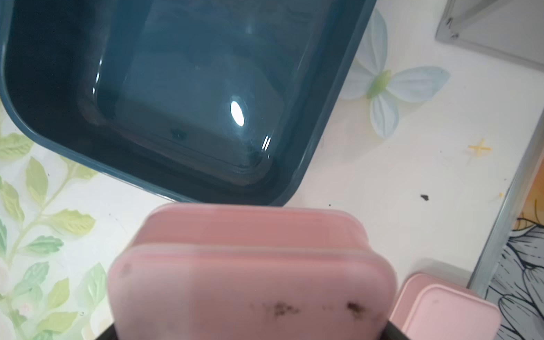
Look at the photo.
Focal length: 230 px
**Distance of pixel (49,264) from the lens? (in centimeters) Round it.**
That's 25cm.

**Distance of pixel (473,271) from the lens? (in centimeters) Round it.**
That's 28cm.

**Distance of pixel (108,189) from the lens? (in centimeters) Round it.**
That's 24cm.

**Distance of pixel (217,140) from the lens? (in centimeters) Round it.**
That's 25cm.

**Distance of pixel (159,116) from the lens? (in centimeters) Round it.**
That's 24cm.

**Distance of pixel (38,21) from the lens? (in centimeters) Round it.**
That's 18cm.

